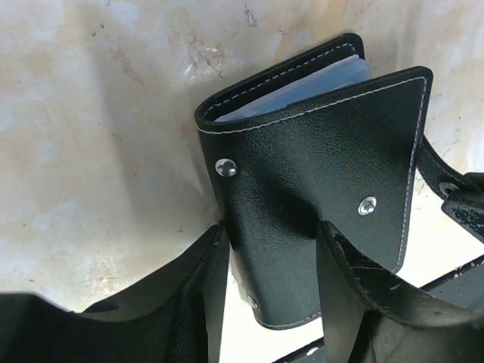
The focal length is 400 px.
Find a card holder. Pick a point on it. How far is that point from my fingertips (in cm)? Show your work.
Where the fingertips would meet: at (270, 231), depth ≈ 14.9 cm
Card holder: at (311, 161), depth ≈ 13.2 cm
Ahead = object depth - fingertip depth = 13.2 - 14.9 = -1.7 cm
Right of the fingertips ≈ 1.3 cm
Down from the fingertips ≈ -2.5 cm
Straight-line distance = √(ahead² + right² + down²) = √((-1.7)² + 1.3² + (-2.5)²) = 3.3 cm
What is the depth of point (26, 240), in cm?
11.7
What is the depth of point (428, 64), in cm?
16.6
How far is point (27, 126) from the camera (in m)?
0.103
